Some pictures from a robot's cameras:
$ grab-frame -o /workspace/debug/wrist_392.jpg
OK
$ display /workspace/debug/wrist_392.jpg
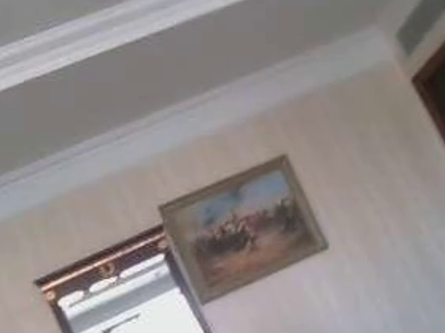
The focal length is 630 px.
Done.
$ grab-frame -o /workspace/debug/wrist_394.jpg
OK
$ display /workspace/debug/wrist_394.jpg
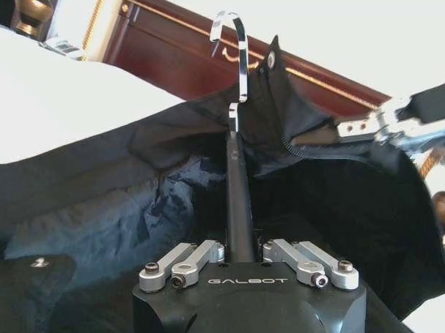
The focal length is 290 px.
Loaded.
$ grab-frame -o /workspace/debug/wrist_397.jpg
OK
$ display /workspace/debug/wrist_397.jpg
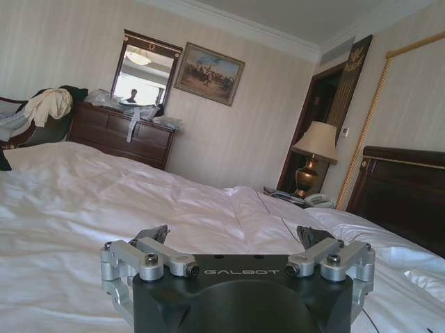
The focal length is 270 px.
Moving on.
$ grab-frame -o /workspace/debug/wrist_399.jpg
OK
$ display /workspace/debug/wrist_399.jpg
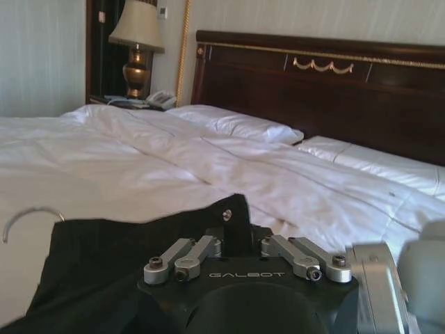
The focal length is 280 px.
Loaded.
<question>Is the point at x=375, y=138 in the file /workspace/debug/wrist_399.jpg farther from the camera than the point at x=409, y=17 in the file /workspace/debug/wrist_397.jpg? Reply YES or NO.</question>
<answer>NO.</answer>
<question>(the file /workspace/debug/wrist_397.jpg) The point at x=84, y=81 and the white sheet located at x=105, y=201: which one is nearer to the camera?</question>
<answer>white sheet located at x=105, y=201</answer>
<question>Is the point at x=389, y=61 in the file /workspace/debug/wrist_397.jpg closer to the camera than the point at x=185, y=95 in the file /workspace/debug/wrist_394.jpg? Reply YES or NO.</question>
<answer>NO.</answer>
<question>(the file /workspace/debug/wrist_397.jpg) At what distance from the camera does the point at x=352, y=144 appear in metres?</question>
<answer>2.40</answer>
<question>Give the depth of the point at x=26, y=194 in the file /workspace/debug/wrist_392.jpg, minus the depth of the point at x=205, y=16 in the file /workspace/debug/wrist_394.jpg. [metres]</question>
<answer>1.73</answer>
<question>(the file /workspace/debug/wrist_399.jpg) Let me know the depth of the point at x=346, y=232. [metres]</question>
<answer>0.58</answer>
